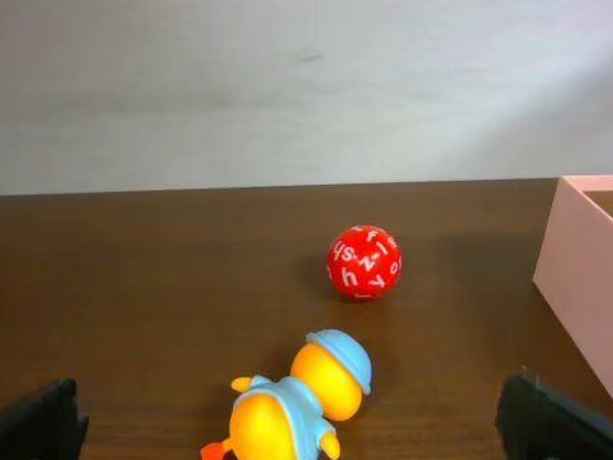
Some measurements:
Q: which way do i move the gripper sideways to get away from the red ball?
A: left
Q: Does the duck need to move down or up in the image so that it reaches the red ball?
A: up
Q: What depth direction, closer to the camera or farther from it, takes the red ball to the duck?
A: closer
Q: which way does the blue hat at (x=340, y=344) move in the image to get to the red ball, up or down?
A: up
